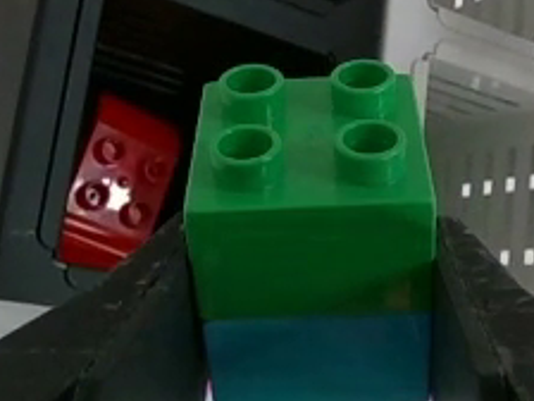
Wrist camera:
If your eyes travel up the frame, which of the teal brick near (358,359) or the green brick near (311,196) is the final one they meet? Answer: the green brick
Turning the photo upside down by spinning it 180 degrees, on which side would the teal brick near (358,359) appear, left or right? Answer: left
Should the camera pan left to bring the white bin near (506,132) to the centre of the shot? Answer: no
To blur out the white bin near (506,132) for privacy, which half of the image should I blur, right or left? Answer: right
